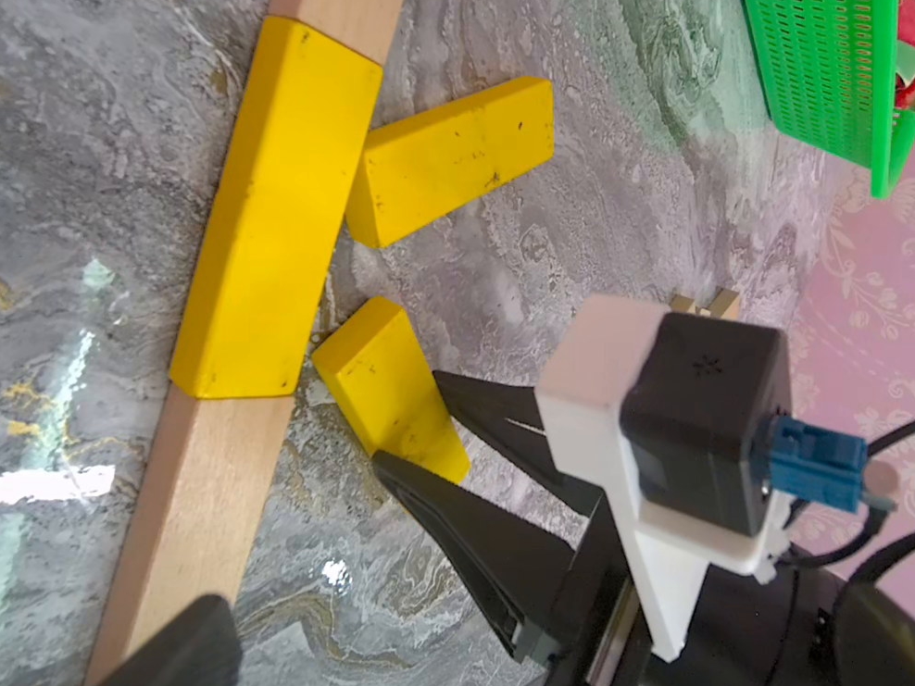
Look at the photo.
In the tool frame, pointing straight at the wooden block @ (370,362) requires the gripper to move down.
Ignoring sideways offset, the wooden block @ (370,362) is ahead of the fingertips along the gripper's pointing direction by 4.0 inches.
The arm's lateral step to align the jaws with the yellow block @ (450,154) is 1.1 inches to the left.
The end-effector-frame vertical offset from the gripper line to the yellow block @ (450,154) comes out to 1.0 inches up.
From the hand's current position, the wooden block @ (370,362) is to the left.
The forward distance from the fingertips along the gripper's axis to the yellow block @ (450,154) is 5.3 inches.
